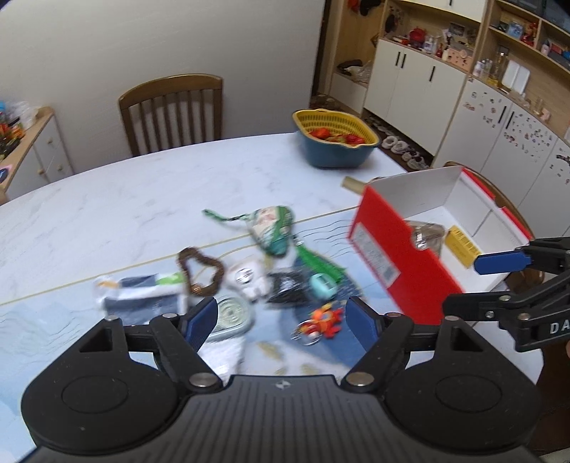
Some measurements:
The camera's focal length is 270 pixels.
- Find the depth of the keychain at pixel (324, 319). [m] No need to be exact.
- 0.30 m
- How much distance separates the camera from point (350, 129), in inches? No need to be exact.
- 23 in
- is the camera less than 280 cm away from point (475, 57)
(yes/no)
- yes
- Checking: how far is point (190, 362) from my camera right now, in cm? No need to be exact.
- 7 cm
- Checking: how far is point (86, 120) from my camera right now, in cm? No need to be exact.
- 81 cm
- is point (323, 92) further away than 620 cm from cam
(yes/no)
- no
